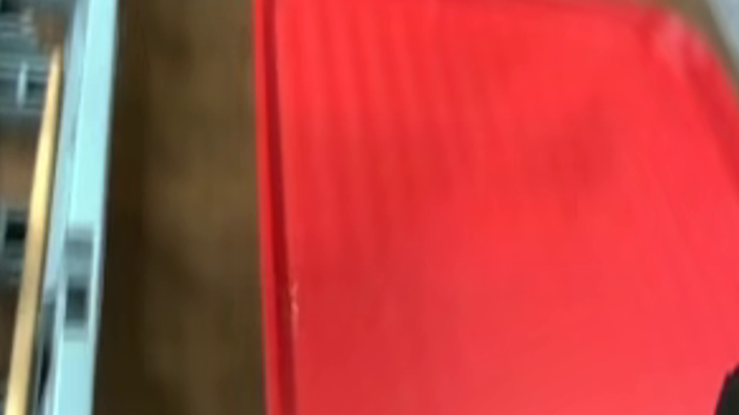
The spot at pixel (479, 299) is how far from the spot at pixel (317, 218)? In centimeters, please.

8.2 cm

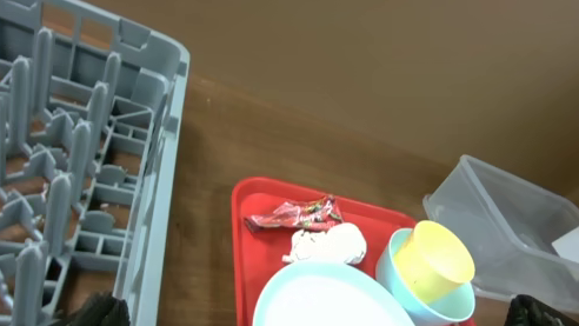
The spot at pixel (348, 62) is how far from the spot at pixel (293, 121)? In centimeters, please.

12.6 cm

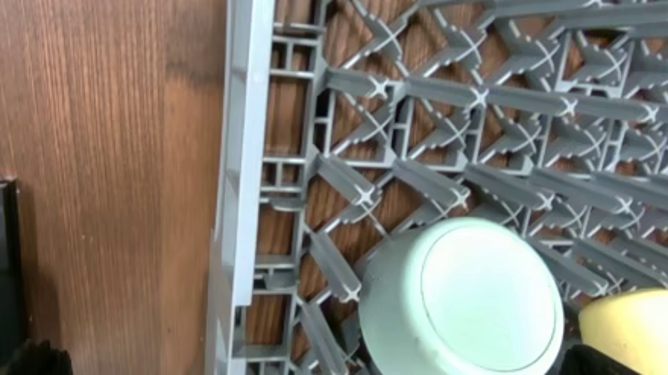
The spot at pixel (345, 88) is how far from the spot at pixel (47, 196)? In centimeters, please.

19.4 cm

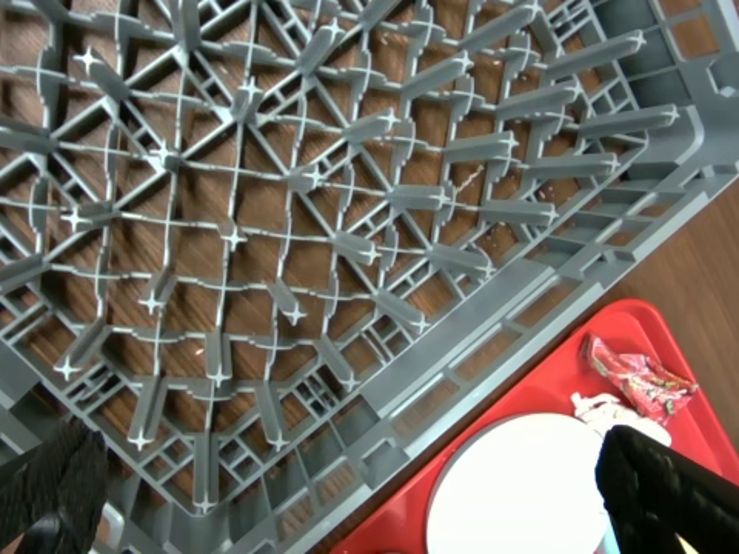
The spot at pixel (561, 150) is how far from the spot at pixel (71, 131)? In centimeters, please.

34.6 cm

